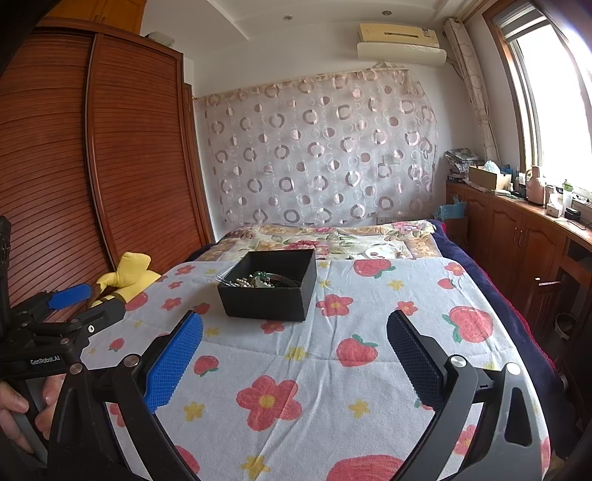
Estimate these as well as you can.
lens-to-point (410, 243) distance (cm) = 111.6
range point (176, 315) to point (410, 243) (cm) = 113.7
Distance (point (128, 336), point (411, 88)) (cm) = 248.8
